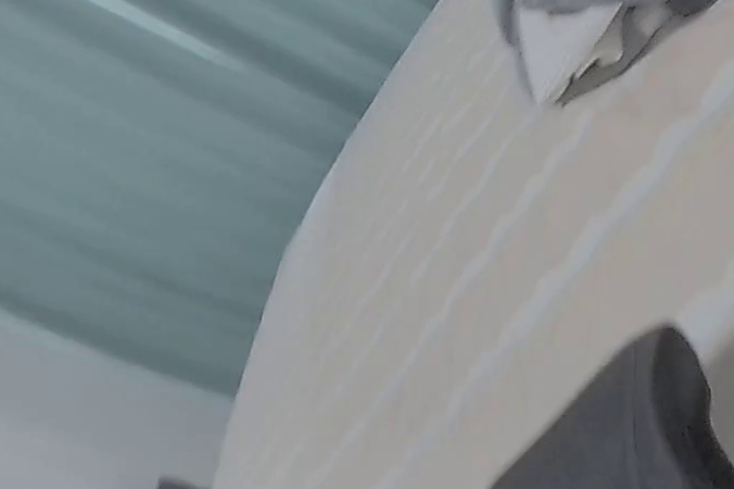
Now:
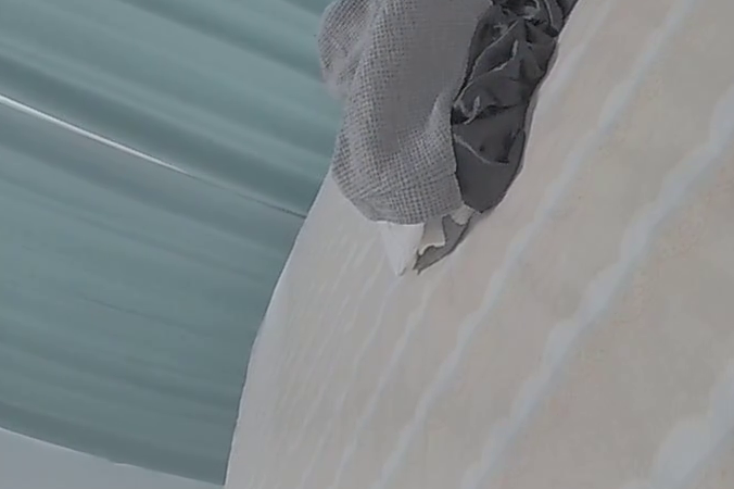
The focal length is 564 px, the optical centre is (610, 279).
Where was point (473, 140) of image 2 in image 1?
out of view
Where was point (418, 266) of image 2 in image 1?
[567, 95]
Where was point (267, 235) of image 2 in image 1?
[316, 144]
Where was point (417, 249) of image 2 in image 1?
[576, 67]
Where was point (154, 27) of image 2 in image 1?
out of view
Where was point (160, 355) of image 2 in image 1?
[186, 260]
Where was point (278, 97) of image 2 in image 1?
out of view
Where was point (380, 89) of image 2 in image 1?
out of view
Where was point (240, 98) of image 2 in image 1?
out of view
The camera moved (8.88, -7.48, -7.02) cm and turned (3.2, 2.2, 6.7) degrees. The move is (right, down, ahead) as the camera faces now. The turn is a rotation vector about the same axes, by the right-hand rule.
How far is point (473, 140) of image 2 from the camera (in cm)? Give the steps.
Match in image 1: out of view, so can't triangulate
Depth ≈ 30.6 cm
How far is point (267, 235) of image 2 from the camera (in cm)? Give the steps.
Match in image 1: (316, 144)
Lens distortion: too large to triangulate
Depth ≈ 164.5 cm
